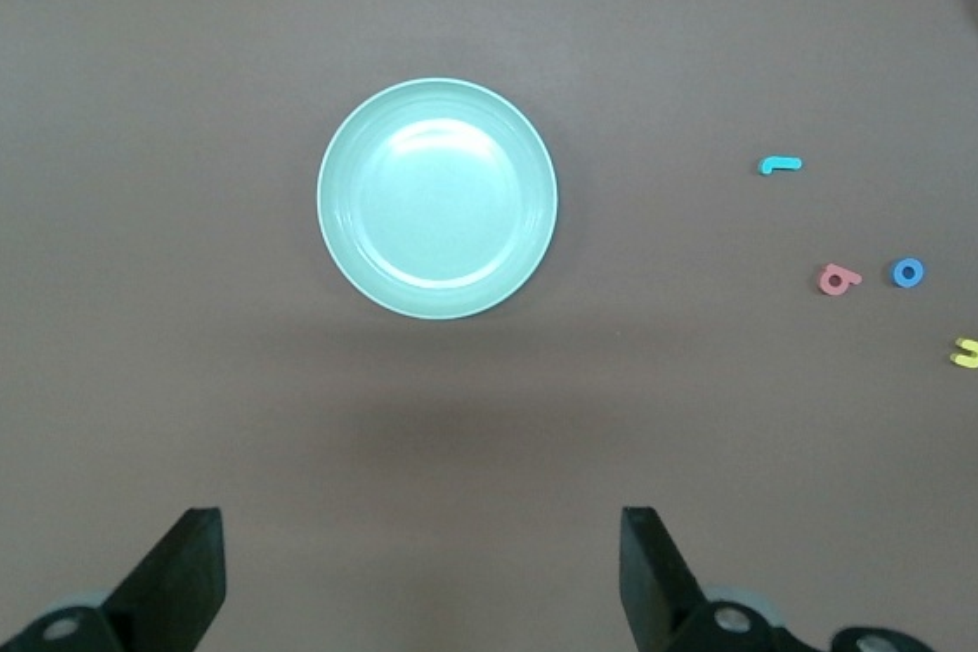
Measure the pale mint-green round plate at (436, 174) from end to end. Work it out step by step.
True span ≈ 19.7 cm
Edges: (436, 78), (436, 318)
Span in the image = 318 − 78 = 240 px
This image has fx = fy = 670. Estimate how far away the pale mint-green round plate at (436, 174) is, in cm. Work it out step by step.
Depth = focal length × true span ÷ span in the image = 670 × 19.7 ÷ 240 = 55.0 cm
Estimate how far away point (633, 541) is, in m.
0.139
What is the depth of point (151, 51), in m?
0.568
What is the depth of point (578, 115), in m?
0.565
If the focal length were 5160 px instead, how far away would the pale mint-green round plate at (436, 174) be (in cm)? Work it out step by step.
Depth = focal length × true span ÷ span in the image = 5160 × 19.7 ÷ 240 = 423.6 cm
